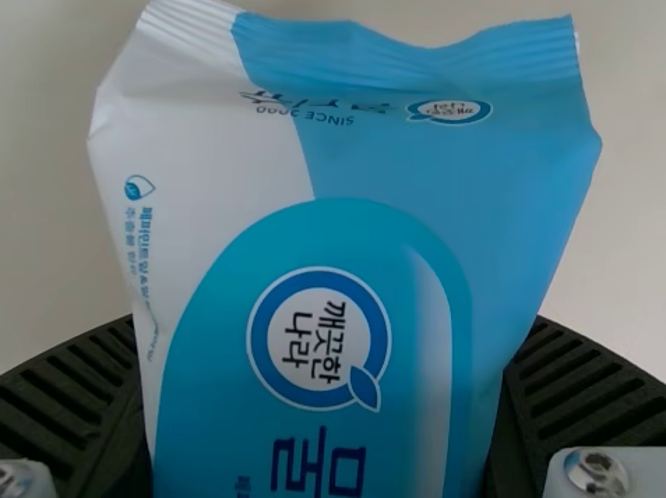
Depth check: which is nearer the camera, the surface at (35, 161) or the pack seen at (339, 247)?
The pack seen at (339, 247)
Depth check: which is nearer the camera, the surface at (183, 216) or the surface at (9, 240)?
The surface at (183, 216)
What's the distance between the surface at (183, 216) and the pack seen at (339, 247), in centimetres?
2 cm
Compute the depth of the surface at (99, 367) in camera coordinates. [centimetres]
10 cm
